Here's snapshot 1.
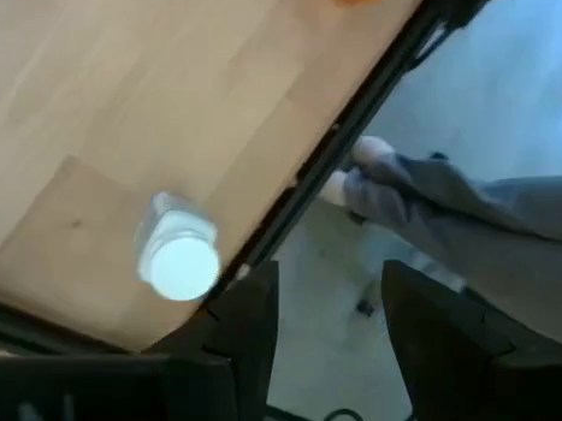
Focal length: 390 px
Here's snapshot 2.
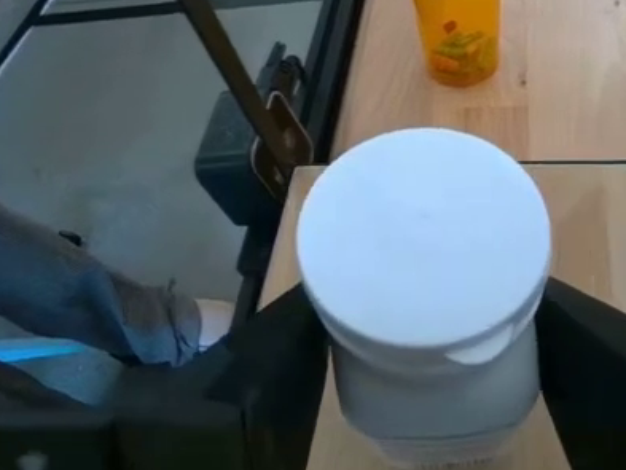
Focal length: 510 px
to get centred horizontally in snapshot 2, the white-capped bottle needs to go left.
